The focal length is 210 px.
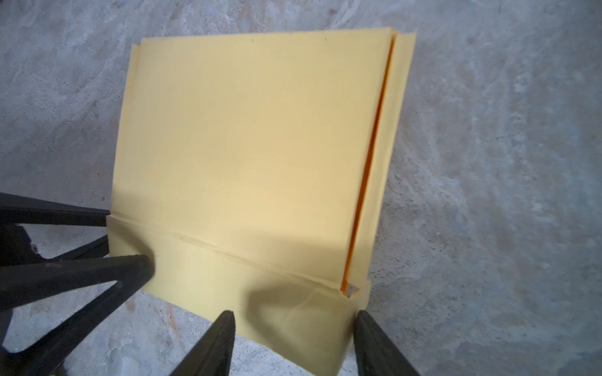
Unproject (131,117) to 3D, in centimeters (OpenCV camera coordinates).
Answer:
(-9.9, -5.0, 13.2)

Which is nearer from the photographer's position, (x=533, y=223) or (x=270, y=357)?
(x=533, y=223)

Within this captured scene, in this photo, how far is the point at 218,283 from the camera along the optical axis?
0.11 m

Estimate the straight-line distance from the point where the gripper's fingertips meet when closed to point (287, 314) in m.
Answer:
0.003

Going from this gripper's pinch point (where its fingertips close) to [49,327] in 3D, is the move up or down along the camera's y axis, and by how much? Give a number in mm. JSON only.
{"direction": "down", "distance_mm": 62}

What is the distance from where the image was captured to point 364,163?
0.09 meters

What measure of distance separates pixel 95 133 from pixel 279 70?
0.22 m

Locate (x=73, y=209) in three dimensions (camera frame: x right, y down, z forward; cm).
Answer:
(-13.5, 0.4, 13.2)

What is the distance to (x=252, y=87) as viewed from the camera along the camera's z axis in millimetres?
105

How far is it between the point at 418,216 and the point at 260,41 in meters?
0.12

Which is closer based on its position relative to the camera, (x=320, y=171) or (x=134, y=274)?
(x=320, y=171)

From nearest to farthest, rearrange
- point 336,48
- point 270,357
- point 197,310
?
point 336,48
point 197,310
point 270,357

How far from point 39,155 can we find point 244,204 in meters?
0.29

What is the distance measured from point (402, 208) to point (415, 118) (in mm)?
52

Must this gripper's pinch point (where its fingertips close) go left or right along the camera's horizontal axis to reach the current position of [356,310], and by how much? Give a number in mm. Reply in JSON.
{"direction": "right", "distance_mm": 31}

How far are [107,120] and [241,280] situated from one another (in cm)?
21.9

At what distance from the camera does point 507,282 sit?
10.6 cm

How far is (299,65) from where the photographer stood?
0.10 meters

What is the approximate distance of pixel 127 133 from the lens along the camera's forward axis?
133 mm

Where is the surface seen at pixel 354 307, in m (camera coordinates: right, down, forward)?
(0.028, 0.042, 0.090)

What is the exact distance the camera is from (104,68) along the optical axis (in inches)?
8.54

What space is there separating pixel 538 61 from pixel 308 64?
12.4 cm

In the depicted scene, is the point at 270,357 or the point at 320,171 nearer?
the point at 320,171

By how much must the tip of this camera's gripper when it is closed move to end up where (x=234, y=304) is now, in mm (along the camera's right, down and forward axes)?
(-26, -3, 11)

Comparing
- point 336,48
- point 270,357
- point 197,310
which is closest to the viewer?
point 336,48

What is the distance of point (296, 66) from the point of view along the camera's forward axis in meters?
0.10

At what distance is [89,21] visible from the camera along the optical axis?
232 millimetres
